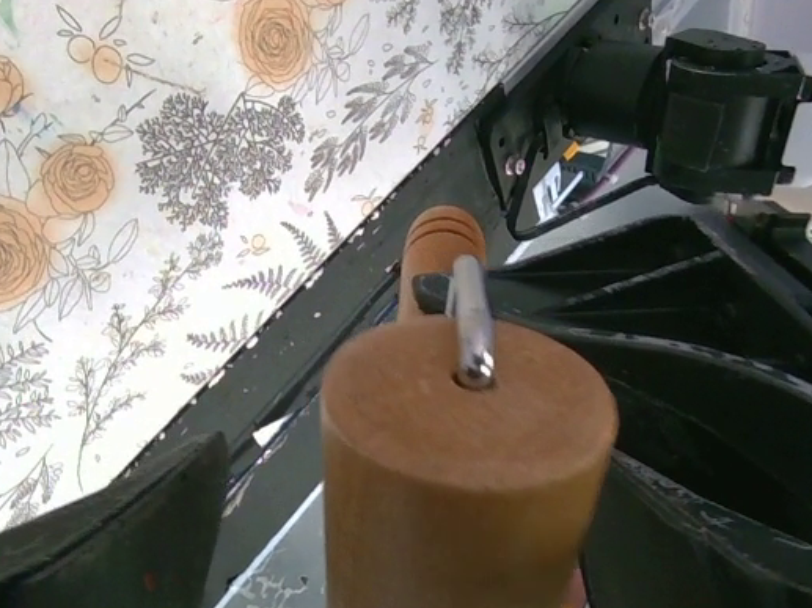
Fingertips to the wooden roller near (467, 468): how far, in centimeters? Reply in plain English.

The distance from the fingertips to the wooden roller near (467, 468) is 7.0 cm.

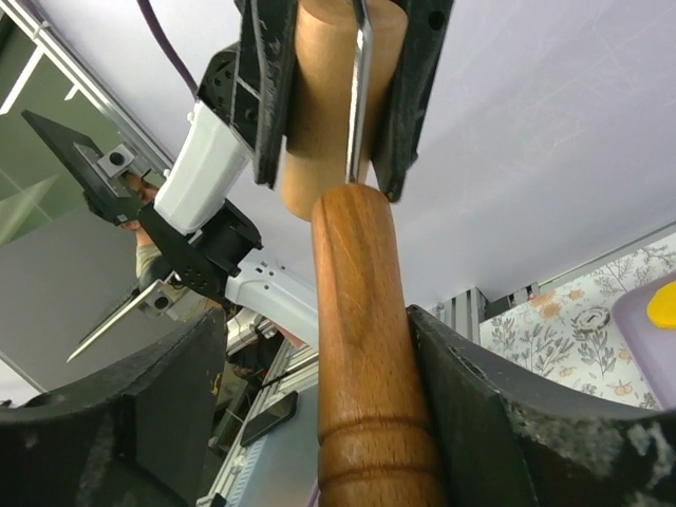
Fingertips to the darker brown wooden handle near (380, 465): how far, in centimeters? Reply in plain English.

The distance from the fingertips to the darker brown wooden handle near (380, 465) is 6.2 cm.

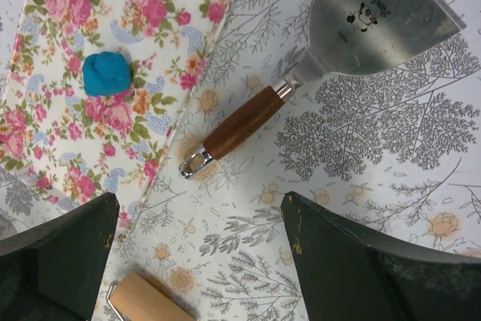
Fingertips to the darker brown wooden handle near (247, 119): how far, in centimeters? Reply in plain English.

The distance from the fingertips to the darker brown wooden handle near (247, 119) is 11.8 cm.

